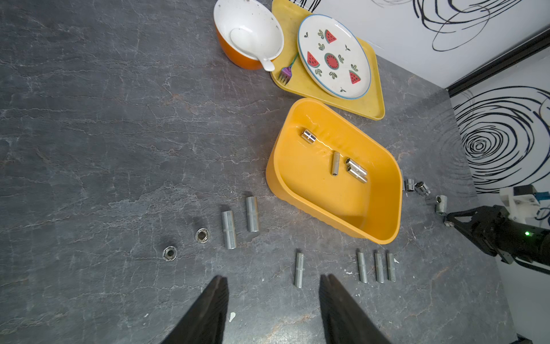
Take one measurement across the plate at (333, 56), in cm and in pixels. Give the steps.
True span ≈ 20.5 cm
Edges: (309, 16), (357, 98)
Apparent span = √((357 − 309)² + (98 − 16)²) = 95 px
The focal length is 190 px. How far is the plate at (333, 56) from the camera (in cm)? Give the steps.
Depth = focal length × true span ÷ apparent span = 190 × 20.5 ÷ 95 = 41.0 cm
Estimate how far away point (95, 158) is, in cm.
23.2
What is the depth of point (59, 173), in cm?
21.6
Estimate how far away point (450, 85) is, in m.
0.700
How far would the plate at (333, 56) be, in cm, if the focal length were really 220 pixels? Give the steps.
Depth = focal length × true span ÷ apparent span = 220 × 20.5 ÷ 95 = 47.5 cm
